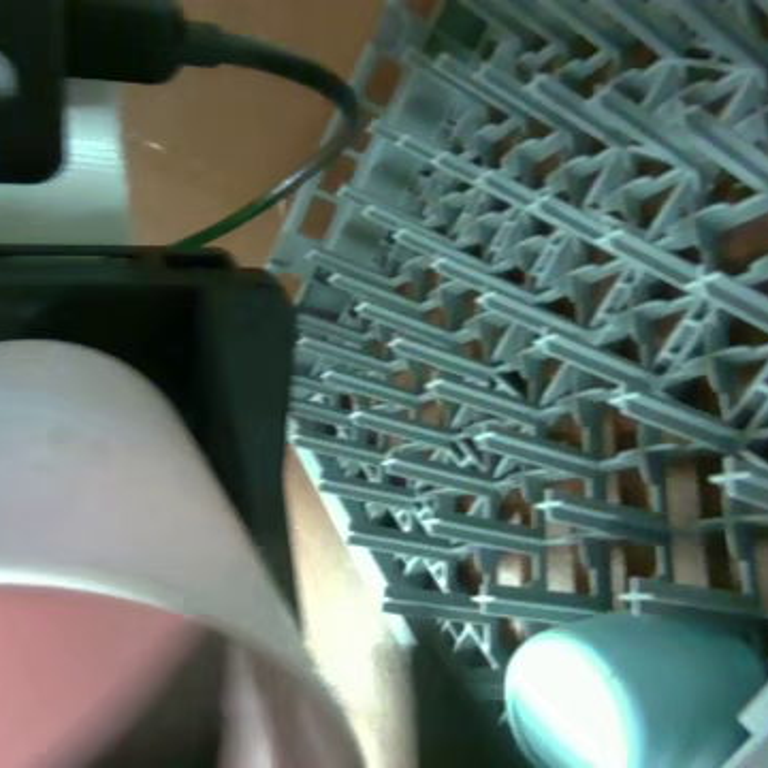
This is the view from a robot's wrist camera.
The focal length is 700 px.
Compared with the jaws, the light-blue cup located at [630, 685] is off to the right.
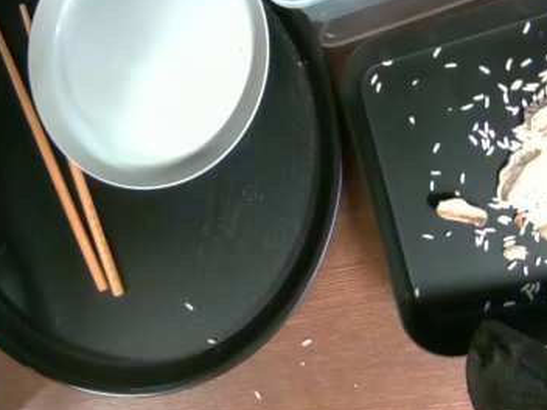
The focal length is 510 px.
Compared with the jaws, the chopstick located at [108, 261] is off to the left.
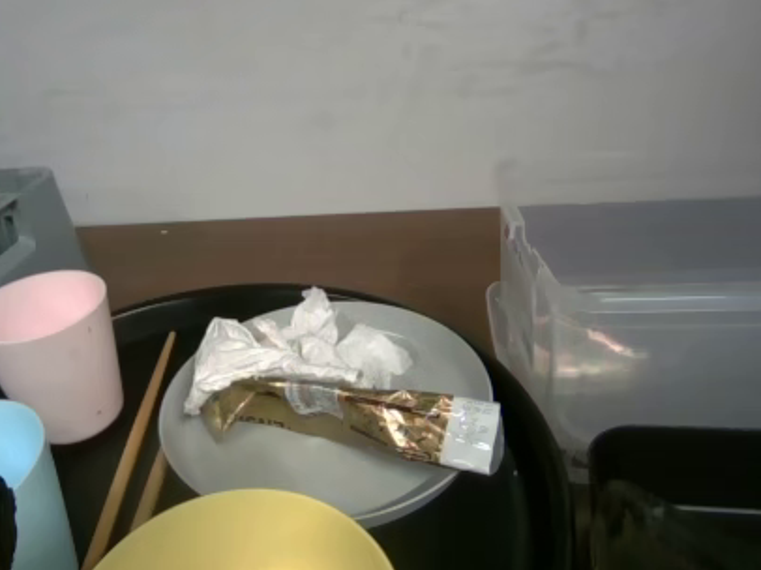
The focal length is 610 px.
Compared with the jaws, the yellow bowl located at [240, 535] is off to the left.
